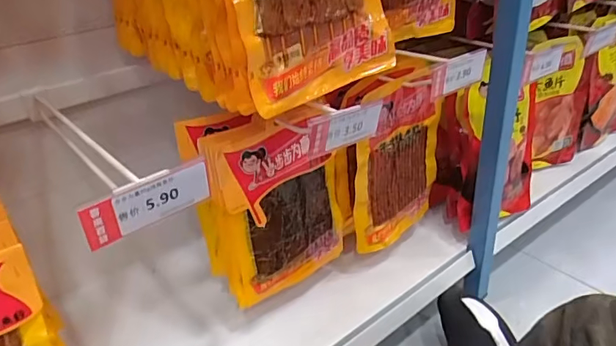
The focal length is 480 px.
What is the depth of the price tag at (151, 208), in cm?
36.0
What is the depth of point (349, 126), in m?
0.472
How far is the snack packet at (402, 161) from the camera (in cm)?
69.5
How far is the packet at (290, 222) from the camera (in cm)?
60.8
